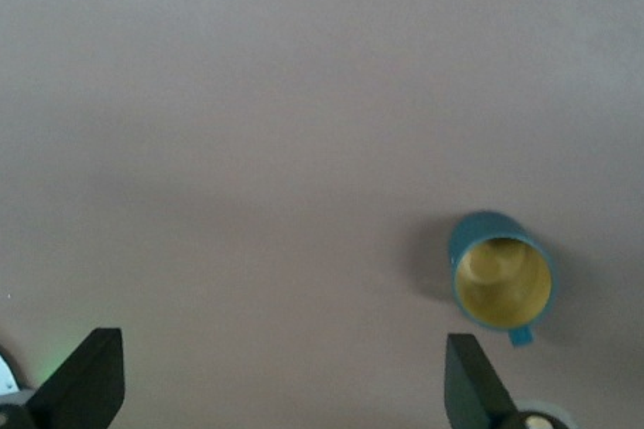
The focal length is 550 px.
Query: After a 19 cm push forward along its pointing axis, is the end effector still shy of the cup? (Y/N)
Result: Y
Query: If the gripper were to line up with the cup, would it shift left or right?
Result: right
